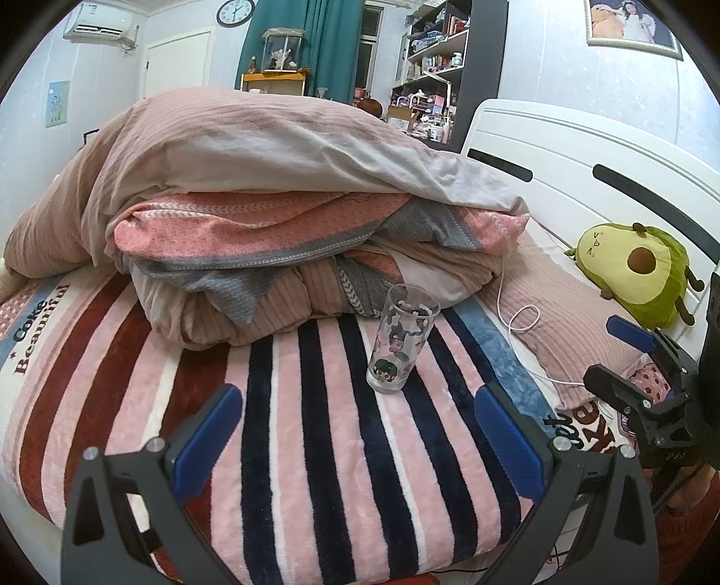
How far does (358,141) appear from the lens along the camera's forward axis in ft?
1.108

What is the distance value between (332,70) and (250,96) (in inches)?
104.02

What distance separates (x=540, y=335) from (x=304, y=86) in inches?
112.67

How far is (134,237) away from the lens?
9.96 inches

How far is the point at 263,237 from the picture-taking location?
350 mm

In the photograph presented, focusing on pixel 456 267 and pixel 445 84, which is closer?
pixel 456 267

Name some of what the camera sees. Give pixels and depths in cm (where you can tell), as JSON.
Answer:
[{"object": "white cable", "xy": [518, 324]}, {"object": "avocado plush", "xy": [635, 275]}, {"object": "striped plush blanket", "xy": [315, 450], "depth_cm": 27.1}, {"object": "white headboard", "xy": [585, 180]}, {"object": "heaped duvets", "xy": [288, 216], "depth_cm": 36.3}]

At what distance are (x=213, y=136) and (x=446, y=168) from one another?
37.1 cm

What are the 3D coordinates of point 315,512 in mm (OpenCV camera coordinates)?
(-43, 207, 214)

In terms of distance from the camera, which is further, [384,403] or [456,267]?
[456,267]

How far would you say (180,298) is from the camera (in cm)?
28.8

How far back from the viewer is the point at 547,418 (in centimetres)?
32.0

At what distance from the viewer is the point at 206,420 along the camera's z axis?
0.079 m

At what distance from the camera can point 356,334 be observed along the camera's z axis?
0.437 meters

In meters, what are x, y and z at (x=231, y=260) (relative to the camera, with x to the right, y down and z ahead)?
(-0.154, -0.053, 0.305)

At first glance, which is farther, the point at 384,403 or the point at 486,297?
the point at 486,297

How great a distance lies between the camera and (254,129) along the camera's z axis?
0.281 meters

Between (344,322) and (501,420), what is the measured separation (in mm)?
380
